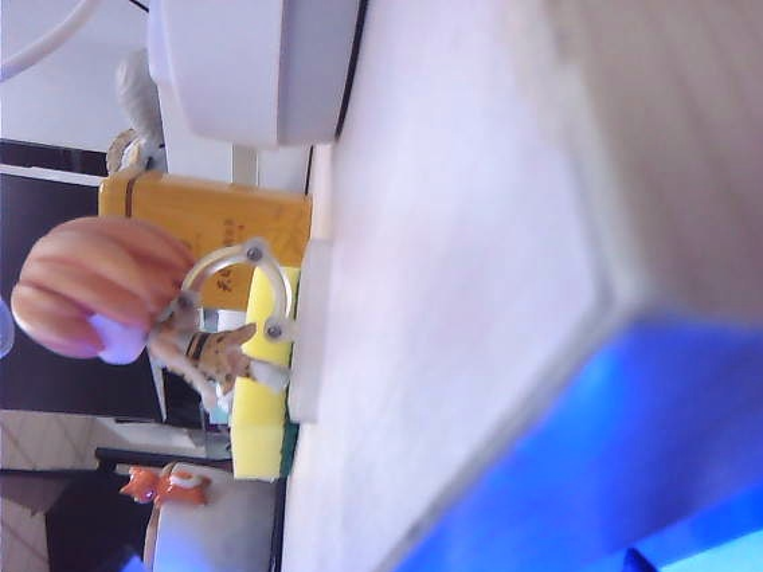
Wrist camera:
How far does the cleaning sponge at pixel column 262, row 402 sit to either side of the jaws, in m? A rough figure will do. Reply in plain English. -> Relative to the jaws, the side-to-side position of the cleaning sponge at pixel column 262, row 402 is 0.08 m left.
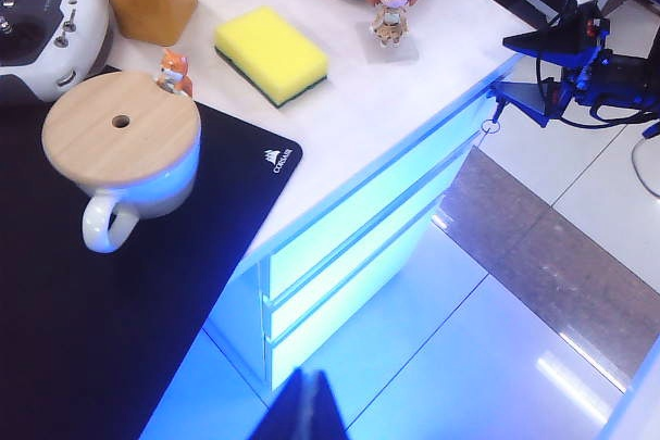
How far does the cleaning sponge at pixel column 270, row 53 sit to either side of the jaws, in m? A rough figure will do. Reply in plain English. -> Relative to the jaws, the side-to-side position of the cleaning sponge at pixel column 270, row 53 is 0.08 m left.
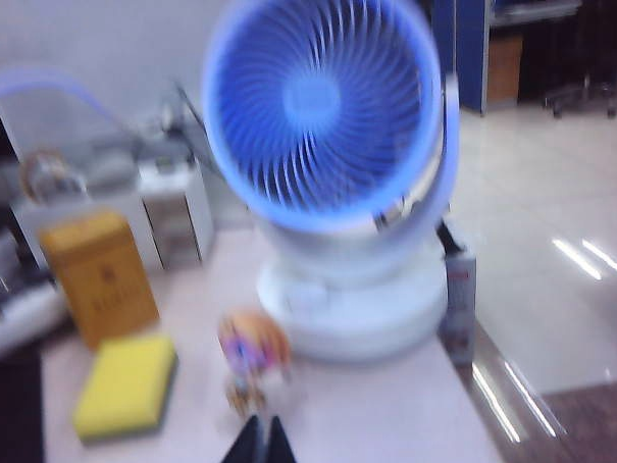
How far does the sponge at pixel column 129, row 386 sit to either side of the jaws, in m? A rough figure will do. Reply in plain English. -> Relative to the jaws, the side-to-side position of the sponge at pixel column 129, row 386 is 0.15 m left.
